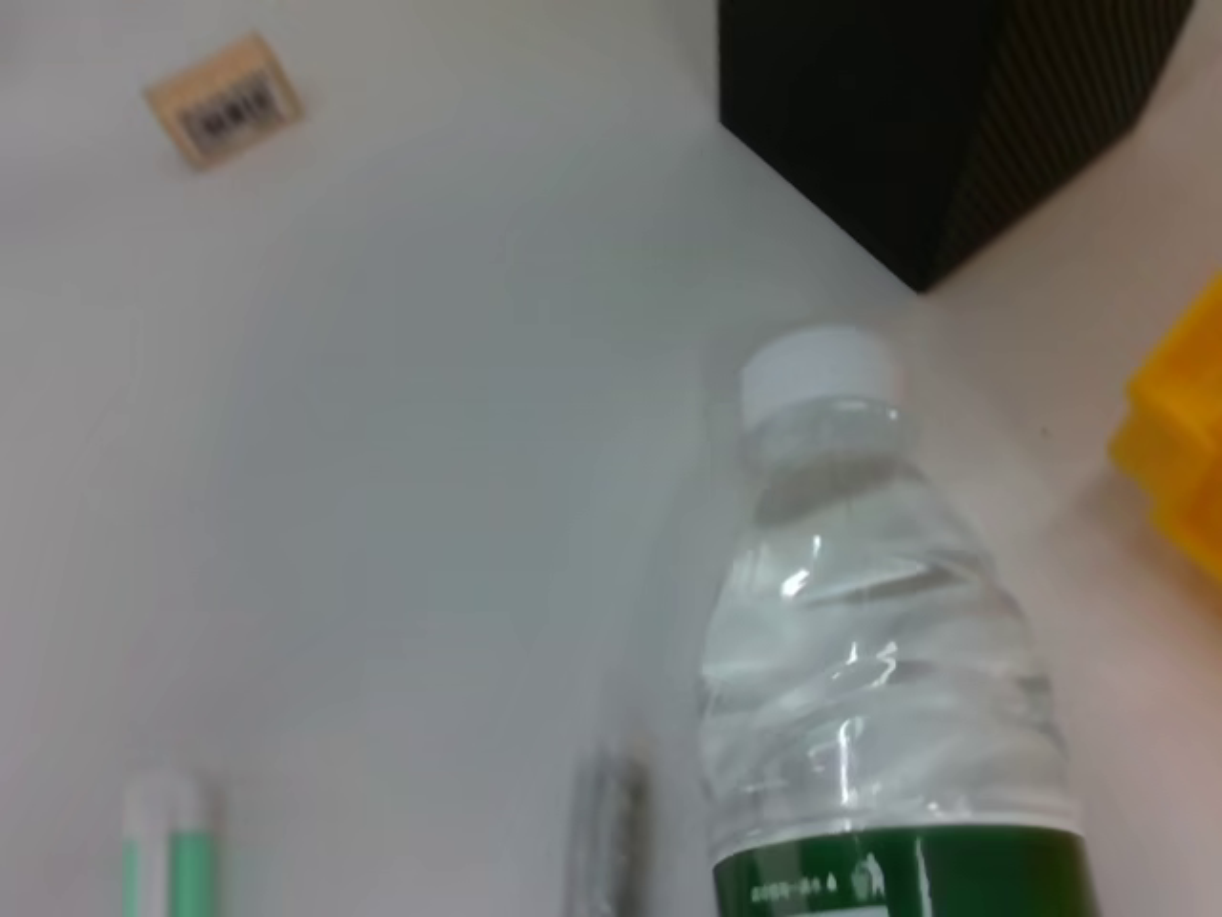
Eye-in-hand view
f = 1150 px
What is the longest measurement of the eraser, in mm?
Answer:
approximately 32 millimeters
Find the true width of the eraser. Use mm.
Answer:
approximately 22 millimeters
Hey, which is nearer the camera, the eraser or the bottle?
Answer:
the bottle
